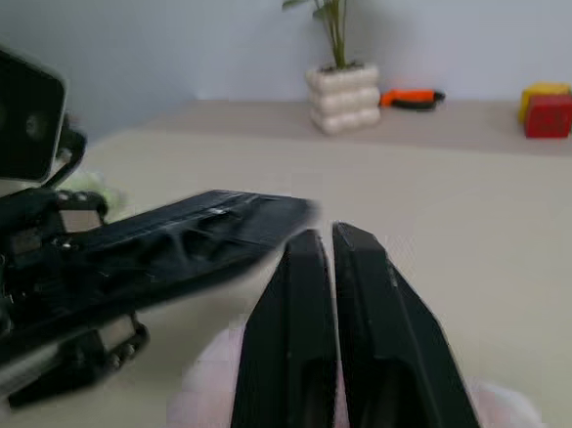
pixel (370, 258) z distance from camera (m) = 0.08
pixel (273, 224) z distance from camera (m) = 0.11
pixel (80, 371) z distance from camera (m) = 0.11
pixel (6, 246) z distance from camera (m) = 0.10
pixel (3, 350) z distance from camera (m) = 0.09
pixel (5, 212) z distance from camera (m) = 0.10
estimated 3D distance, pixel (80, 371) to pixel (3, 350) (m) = 0.02
